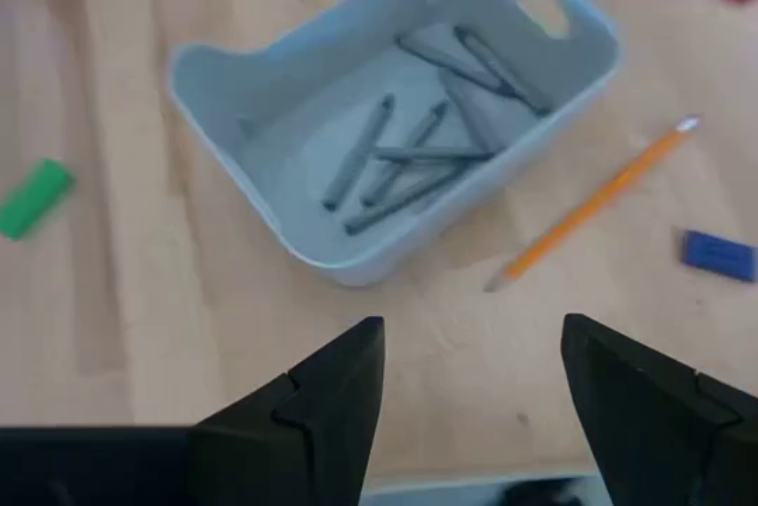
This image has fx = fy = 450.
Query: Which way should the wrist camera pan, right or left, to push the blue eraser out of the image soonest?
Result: Left
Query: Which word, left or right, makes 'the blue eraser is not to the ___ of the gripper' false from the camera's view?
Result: Right
